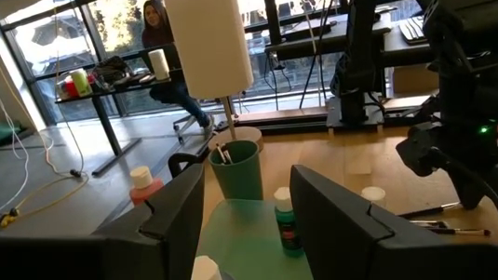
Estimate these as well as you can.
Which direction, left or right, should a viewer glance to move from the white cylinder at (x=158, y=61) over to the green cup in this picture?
right
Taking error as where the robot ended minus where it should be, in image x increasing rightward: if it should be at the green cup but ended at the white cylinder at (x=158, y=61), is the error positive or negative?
negative
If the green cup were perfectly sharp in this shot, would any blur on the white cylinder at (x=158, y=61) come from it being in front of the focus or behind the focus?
behind the focus
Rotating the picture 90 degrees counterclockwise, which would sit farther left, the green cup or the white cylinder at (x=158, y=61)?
the white cylinder
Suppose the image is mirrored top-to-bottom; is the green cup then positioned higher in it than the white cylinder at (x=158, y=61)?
yes
